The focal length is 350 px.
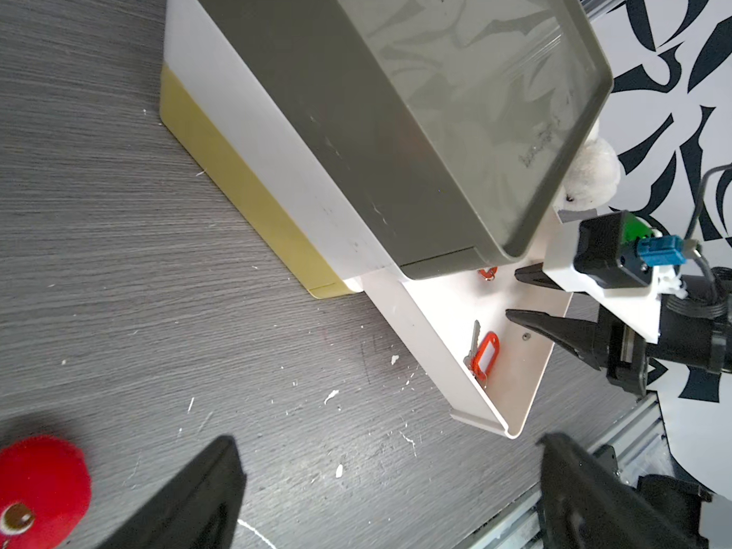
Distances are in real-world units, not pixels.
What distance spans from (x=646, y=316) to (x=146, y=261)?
13.42 inches

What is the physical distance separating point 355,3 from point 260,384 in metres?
0.262

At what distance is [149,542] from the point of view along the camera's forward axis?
0.224 feet

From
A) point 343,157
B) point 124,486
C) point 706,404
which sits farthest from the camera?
point 706,404

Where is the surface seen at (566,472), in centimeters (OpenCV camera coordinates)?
(4.8, 4.4, 8.3)

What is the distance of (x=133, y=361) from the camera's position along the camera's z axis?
0.259 metres

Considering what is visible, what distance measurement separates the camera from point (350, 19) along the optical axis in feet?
0.400

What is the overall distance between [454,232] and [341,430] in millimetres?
239

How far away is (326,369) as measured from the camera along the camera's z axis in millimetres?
331

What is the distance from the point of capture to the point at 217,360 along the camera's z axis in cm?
28.6

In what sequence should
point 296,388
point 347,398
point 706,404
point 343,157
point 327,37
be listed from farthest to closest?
point 706,404, point 347,398, point 296,388, point 343,157, point 327,37

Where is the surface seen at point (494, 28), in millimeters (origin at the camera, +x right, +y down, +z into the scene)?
(69, -123, 179)

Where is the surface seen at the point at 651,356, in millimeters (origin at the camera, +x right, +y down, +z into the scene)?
(199, 53, 237)

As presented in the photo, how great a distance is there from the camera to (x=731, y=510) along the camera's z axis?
0.353 meters

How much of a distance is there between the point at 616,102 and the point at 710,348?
66.9cm

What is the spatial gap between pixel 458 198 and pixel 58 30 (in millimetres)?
311

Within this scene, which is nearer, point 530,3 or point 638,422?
point 530,3

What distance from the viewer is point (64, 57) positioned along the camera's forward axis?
0.842ft

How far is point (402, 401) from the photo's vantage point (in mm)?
371

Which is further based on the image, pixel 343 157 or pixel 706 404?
pixel 706 404

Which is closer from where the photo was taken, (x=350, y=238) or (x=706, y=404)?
(x=350, y=238)

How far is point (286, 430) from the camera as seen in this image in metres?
0.306

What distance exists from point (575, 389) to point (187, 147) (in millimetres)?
595
